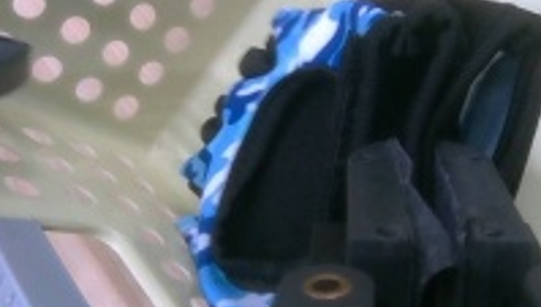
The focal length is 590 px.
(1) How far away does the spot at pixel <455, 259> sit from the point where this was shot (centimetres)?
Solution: 7.5 centimetres.
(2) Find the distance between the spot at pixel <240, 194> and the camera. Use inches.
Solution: 5.2 inches.
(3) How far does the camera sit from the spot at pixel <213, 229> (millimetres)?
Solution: 134 millimetres.
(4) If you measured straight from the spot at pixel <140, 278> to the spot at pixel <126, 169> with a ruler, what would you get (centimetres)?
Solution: 6.6 centimetres.
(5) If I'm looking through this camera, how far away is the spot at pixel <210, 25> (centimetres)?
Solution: 22.3 centimetres.
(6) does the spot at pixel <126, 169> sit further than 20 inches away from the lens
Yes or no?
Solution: No.
